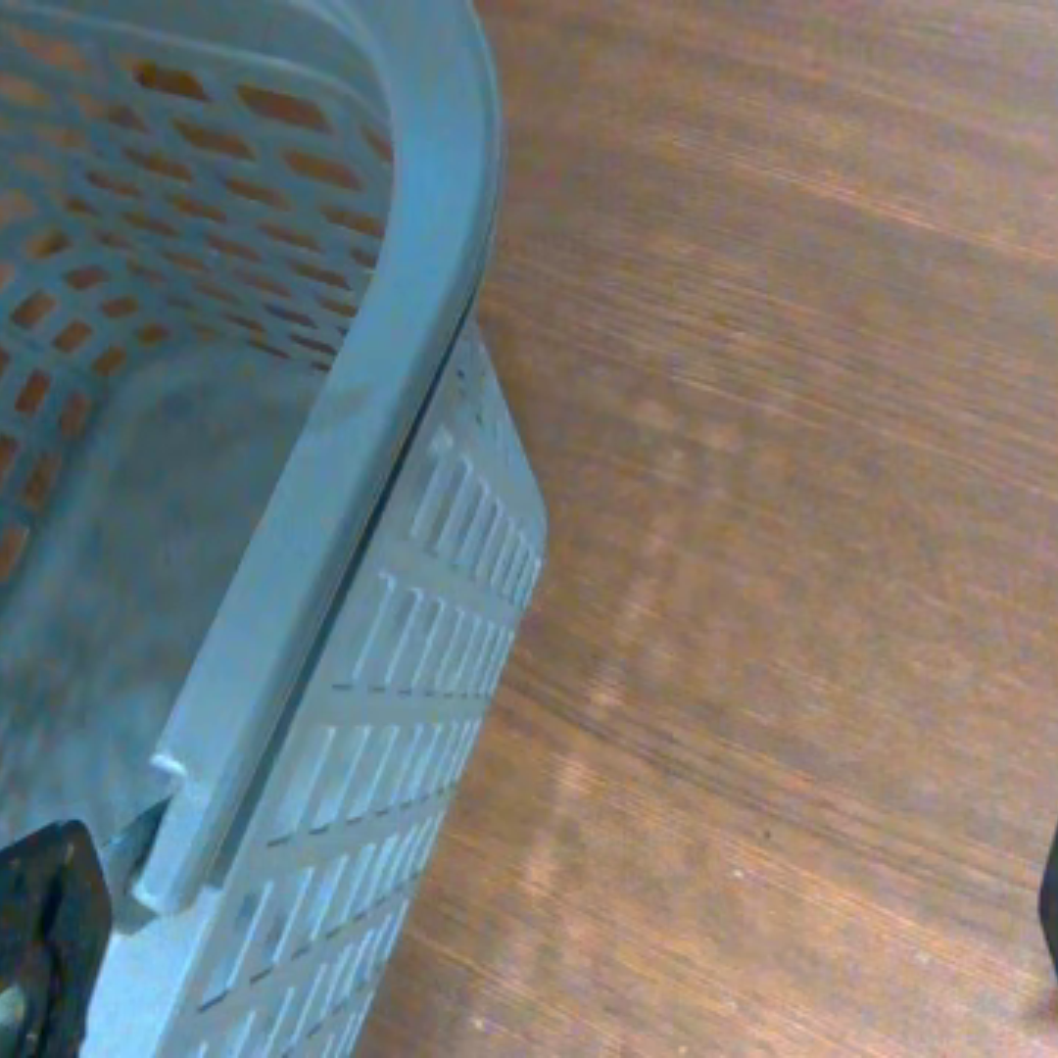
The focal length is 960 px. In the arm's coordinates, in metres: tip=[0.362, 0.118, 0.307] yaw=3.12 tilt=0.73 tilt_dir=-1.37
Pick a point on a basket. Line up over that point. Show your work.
Basket: at (92, 515)
Going straight down, the gripper lands at: (724, 797)
Gap right in the picture: about -0.285 m
Gap up in the picture: about 0.122 m
Picture right, in the arm's axes = (cos(yaw), sin(yaw)) = (cos(3.12), sin(3.12)) = (-1.000, 0.022)
Picture up, in the arm's axes = (-sin(yaw), cos(yaw)) = (-0.022, -1.000)
Move = gap right * picture right + gap up * picture up = -0.285 * (-1.000, 0.022) + 0.122 * (-0.022, -1.000) = (0.282, -0.128) m
Goal = tip + move = (0.362, 0.118) + (0.282, -0.128) = (0.644, -0.010) m
Length of the move = sqrt(0.282^2 + (-0.128)^2) = 0.310 m
Lined up already (within 0.02 m)? 0.310 >= 0.02, so no
